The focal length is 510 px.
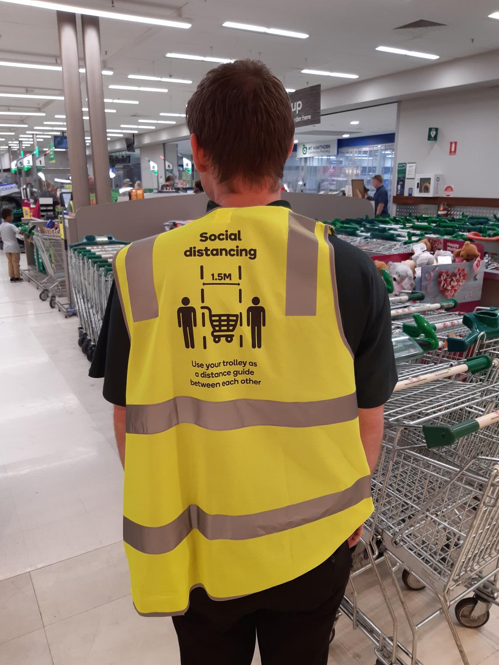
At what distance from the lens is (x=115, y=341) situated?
105cm

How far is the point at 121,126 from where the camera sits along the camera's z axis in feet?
76.6

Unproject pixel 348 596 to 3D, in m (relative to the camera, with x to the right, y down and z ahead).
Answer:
(0.42, 1.13, 2.19)

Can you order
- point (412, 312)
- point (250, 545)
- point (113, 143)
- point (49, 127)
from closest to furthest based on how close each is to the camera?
point (250, 545) → point (412, 312) → point (49, 127) → point (113, 143)

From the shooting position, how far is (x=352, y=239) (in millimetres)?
5840

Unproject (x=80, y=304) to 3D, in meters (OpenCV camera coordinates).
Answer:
(-1.93, -0.32, 5.86)

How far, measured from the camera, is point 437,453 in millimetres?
2160

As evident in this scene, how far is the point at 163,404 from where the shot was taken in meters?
0.99

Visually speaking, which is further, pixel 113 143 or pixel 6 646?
pixel 113 143

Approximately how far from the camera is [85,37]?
8133mm

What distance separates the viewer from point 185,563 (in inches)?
41.0

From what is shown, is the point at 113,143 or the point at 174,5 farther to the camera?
the point at 113,143

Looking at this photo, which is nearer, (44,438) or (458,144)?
(44,438)

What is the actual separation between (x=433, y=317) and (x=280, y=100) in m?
1.90

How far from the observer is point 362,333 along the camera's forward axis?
1019 mm

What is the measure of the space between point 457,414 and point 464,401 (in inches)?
6.5

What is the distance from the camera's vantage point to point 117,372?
1.07 metres

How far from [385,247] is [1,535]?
4.21 meters

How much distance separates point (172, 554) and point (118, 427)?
0.30m

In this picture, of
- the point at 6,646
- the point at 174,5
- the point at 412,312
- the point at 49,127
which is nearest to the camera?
the point at 6,646

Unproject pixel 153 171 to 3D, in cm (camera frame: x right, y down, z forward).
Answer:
(-475, -800, 2544)

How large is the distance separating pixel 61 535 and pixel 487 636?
2.07 m

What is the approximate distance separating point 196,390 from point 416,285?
9.97 ft
